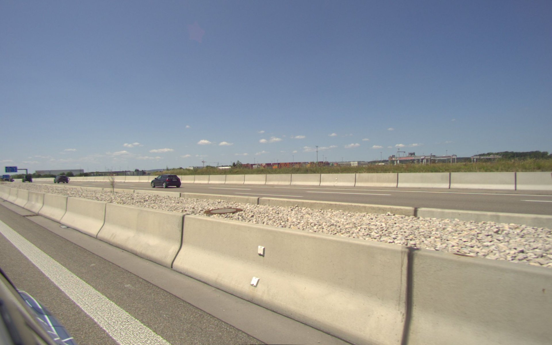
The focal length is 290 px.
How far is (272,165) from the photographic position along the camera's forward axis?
36853 mm

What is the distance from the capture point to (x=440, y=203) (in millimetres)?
12173

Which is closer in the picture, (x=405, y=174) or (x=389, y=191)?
(x=389, y=191)

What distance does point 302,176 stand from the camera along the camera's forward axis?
28.4 metres

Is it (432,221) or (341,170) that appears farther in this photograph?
(341,170)

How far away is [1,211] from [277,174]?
25.5 meters

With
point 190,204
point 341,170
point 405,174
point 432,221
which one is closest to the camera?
point 432,221

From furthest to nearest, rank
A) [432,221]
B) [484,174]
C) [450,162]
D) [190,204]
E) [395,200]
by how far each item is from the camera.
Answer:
[450,162] → [484,174] → [395,200] → [190,204] → [432,221]

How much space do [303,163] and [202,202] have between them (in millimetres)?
26404

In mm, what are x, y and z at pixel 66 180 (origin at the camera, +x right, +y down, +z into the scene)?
(-41743, 1747, 58261)

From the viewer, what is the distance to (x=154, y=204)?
745 cm

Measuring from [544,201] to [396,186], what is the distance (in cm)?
1014

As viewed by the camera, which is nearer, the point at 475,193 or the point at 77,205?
the point at 77,205

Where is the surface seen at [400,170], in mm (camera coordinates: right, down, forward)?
(11418, -94, 25487)

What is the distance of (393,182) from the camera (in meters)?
22.5

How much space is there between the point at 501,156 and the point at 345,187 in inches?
453

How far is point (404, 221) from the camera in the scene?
4.02 m

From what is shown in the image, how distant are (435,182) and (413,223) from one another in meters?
19.3

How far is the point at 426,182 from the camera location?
68.7 ft

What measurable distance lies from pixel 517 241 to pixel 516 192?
18359 millimetres

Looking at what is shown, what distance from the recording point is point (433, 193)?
18.0 metres

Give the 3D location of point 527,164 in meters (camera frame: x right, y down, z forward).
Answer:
(17.85, -0.52, 19.97)

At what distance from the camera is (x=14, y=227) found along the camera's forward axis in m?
8.56
